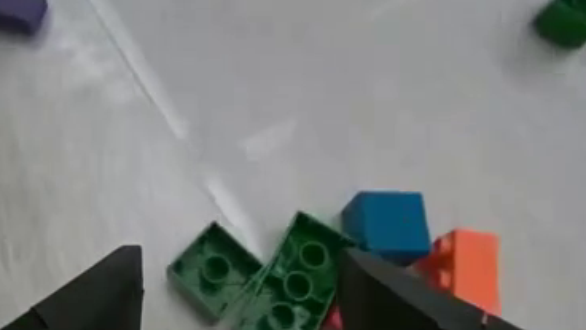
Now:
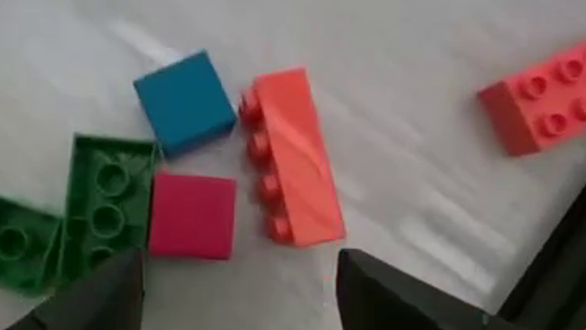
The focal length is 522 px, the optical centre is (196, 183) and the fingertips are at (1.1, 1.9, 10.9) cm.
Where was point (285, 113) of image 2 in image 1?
[472, 264]
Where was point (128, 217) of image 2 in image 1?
[315, 292]
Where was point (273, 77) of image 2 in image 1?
[470, 233]
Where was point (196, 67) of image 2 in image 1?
[410, 202]
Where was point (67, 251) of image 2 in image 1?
[258, 296]
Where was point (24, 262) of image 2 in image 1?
[222, 288]
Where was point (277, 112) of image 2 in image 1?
[466, 260]
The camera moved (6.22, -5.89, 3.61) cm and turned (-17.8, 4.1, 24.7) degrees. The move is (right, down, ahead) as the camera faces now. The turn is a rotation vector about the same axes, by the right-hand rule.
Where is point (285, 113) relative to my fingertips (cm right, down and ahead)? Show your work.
Match in image 1: (472, 264)
Lens distortion: small
With the camera's turn undone = (472, 264) rotated by (17.8, -4.1, -24.7) degrees = (409, -10)
Shift in x = 409 - 285 = 124 px
Pixels from centre = 409 - 196 = 213 px
Depth = (focal length × move right - pixels from centre × move ahead) / shift = (522 × 6.22 - 213 × 3.61) / 124 = (3246.84 - 768.93) / 124 = 2477.91 / 124 = 20.0 cm
Right of the camera = (x - centre x) × depth / focal length = (285 - 196) × 20.0 / 522 = 3.4 cm
Down from the camera = (y - centre y) × depth / focal length = (113 - 183) × 20.0 / 522 = -2.7 cm
Offset = (right, down, depth) - fingertips = (3.4, -2.7, 20.0) - (1.1, 1.9, 10.9) = (2.3, -4.6, 9.1) cm
Would the fingertips close on that exact spot? no
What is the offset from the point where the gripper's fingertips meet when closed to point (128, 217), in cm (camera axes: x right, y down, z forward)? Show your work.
Match in image 1: (315, 292)
Lens distortion: small
With the camera's turn undone = (315, 292) rotated by (17.8, -4.1, -24.7) degrees = (276, 82)
Shift in x = 276 - 128 = 148 px
Pixels from centre = 276 - 196 = 80 px
Depth = (focal length × move right - pixels from centre × move ahead) / shift = (522 × 6.22 - 80 × 3.61) / 148 = (3246.84 - 288.8) / 148 = 2958.04 / 148 = 20.0 cm
Right of the camera = (x - centre x) × depth / focal length = (128 - 196) × 20.0 / 522 = -2.6 cm
Down from the camera = (y - centre y) × depth / focal length = (217 - 183) × 20.0 / 522 = 1.3 cm
Offset = (right, down, depth) - fingertips = (-2.6, 1.3, 20.0) - (1.1, 1.9, 10.9) = (-3.7, -0.6, 9.1) cm
Would the fingertips close on that exact spot? no
